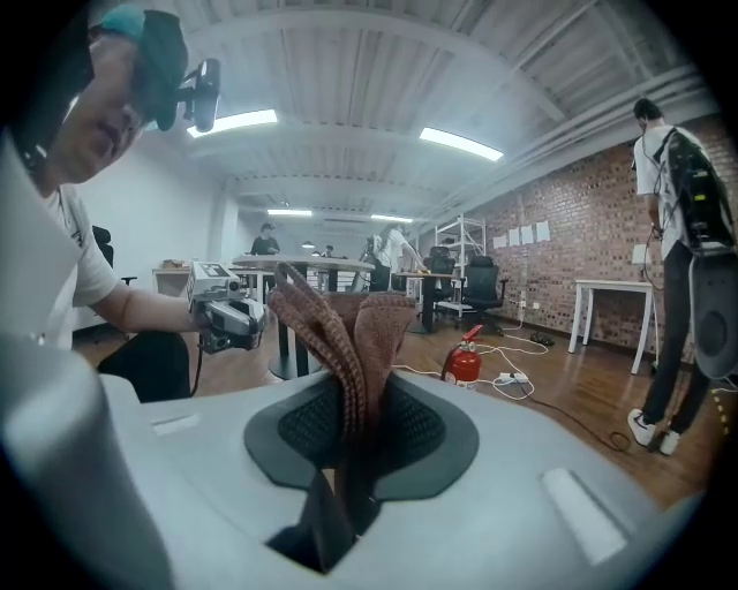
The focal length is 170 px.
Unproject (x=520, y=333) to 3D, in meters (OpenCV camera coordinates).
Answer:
(1.873, 0.521, 1.737)

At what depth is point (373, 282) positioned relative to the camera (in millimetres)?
1771

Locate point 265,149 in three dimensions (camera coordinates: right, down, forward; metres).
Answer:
(-1.717, -2.357, 2.137)

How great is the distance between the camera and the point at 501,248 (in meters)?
2.426

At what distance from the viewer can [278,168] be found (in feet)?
8.903

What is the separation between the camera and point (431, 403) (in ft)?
0.218

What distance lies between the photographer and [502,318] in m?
2.402

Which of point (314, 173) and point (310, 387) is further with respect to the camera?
point (314, 173)

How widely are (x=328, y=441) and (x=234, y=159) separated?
4062 millimetres

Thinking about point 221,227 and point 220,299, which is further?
point 221,227

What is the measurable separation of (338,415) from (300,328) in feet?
0.184

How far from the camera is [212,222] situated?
2637 millimetres

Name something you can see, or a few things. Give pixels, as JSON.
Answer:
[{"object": "cloth", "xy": [345, 330]}]

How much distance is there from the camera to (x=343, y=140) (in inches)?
83.67

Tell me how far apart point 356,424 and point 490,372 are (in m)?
1.314

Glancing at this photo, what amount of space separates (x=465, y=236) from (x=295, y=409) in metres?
3.579

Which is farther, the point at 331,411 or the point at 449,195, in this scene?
the point at 449,195

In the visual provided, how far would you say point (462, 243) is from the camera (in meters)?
2.812
